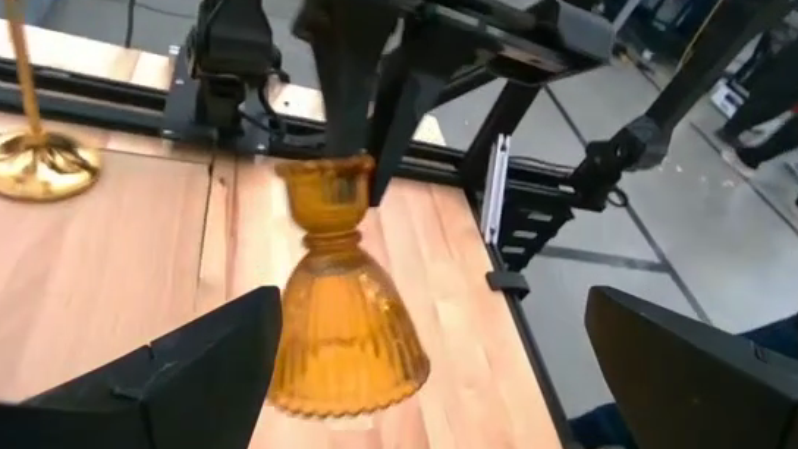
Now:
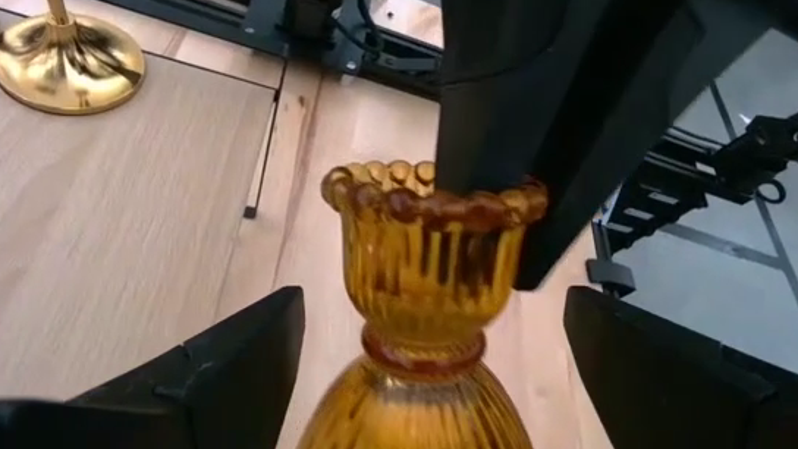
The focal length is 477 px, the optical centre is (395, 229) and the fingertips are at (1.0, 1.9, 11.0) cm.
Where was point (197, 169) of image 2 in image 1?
[157, 231]
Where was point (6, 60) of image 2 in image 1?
out of view
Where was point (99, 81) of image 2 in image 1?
[67, 175]
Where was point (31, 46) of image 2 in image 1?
[9, 154]
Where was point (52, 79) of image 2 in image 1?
[28, 174]
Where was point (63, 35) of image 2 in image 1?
[38, 141]
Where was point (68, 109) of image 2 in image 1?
[46, 197]
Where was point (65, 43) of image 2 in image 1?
[38, 146]
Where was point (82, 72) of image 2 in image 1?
[53, 169]
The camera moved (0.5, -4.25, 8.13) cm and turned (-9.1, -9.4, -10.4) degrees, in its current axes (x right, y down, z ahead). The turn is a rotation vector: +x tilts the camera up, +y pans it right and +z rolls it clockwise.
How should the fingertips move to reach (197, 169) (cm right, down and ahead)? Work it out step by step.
Match in image 1: (157, 231)
Lens distortion: small
Corrected for the turn = (157, 231) rotated by (9.1, 9.4, 10.4) degrees = (255, 123)
Shift in x = 255 − 197 = 58 px
Pixels from centre = 255 − 395 = -140 px
Depth = (focal length × move right − pixels from centre × move ahead) / shift = (477 × 0.5 − (-140) × 8.13) / 58 = (238.5 − (-1138.2)) / 58 = 1376.7 / 58 = 23.7 cm
Right of the camera = (x − centre x) × depth / focal length = (197 − 395) × 23.7 / 477 = -9.8 cm
Down from the camera = (y − centre y) × depth / focal length = (169 − 229) × 23.7 / 477 = -3.0 cm
From the fingertips = (right, down, depth) − fingertips = (-9.8, -3.0, 23.7) − (1.0, 1.9, 11.0) = (-10.8, -4.9, 12.7) cm
Between the fingers? no
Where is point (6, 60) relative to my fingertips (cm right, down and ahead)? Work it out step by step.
Match in image 1: out of view, so can't triangulate
Depth by eye ≈ 23.1 cm
Right of the camera ≈ -19.1 cm
Down from the camera ≈ -8.3 cm
From the fingertips = (right, down, depth) − fingertips = (-19.1, -8.3, 23.1) − (1.0, 1.9, 11.0) = (-20.1, -10.2, 12.1) cm
Between the fingers? no
